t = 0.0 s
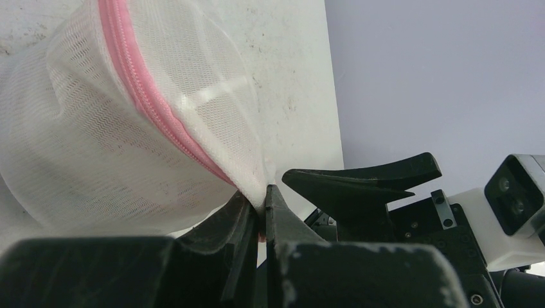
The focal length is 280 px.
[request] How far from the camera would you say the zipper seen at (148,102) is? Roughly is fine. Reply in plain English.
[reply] Estimated at 11 cm.
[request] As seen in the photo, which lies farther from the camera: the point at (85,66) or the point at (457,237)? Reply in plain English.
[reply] That would be the point at (457,237).
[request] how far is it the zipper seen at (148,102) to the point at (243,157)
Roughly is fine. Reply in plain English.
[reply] Around 5 cm.
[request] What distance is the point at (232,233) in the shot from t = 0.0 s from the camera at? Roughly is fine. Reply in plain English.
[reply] Maybe 8 cm.
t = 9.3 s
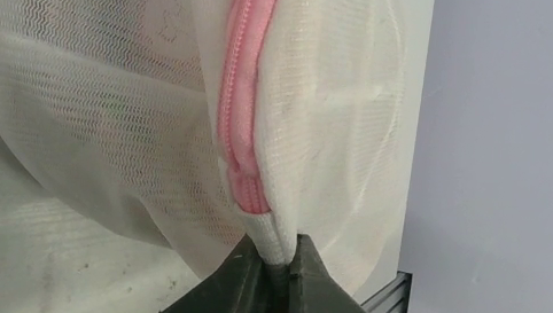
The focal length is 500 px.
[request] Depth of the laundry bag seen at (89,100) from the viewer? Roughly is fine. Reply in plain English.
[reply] The camera is 15 cm from the laundry bag seen at (89,100).
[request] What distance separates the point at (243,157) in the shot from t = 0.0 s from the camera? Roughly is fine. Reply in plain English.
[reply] Roughly 13 cm from the viewpoint.
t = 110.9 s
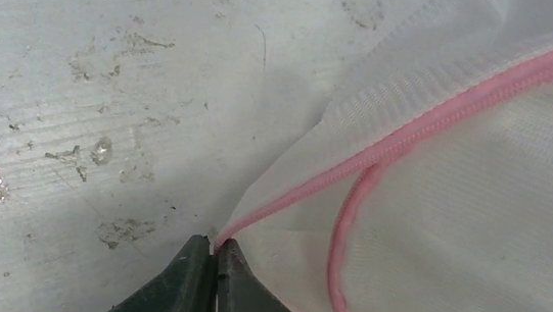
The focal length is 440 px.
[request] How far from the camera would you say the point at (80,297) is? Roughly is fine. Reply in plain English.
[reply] 16 cm, roughly.
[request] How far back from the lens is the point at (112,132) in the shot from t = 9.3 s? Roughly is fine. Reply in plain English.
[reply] I'd say 15 cm.
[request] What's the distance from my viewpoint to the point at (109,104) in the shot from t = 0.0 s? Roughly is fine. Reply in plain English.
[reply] 12 cm.
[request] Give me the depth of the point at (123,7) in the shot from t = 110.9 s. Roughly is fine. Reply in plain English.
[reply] Somewhere near 17 cm.
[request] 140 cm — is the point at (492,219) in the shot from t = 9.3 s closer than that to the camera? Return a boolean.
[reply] true
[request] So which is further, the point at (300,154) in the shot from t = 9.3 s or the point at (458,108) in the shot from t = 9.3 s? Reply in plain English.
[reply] Looks like the point at (458,108) in the shot from t = 9.3 s.
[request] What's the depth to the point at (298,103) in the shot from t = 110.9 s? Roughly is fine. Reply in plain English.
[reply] The camera is 20 cm from the point at (298,103) in the shot from t = 110.9 s.
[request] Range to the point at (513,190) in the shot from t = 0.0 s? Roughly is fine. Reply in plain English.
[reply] Roughly 17 cm.
